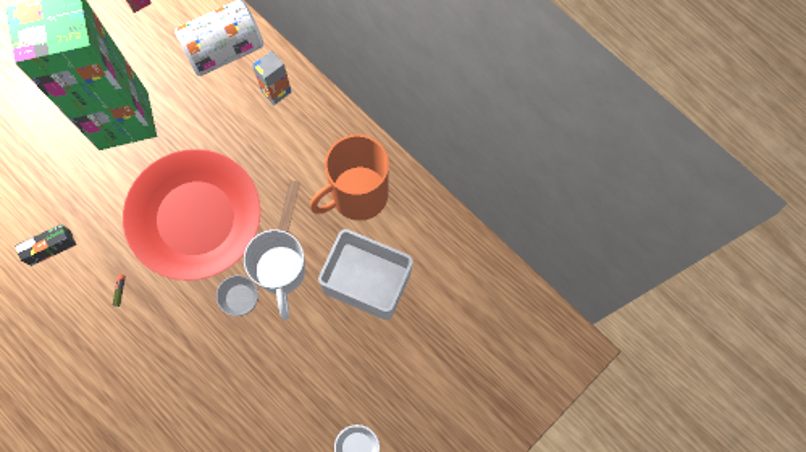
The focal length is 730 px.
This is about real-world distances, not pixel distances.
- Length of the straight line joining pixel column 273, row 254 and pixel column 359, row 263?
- 0.123 meters
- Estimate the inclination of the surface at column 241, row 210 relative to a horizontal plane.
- 25°
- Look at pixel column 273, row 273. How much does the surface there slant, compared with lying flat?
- 0°
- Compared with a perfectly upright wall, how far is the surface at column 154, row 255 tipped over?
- 61°
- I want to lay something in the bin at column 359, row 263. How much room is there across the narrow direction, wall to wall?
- 0.076 meters
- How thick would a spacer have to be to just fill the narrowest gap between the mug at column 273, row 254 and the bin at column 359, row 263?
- 0.025 meters
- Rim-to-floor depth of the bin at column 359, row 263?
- 0.061 meters
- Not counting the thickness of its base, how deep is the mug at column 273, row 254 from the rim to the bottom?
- 0.064 meters
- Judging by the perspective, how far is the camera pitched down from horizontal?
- 73°
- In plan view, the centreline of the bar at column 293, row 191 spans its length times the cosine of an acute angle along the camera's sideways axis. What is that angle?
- 79°
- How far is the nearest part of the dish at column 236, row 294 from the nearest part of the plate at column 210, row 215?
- 0.011 meters
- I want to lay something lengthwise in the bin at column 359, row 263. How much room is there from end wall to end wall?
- 0.099 meters
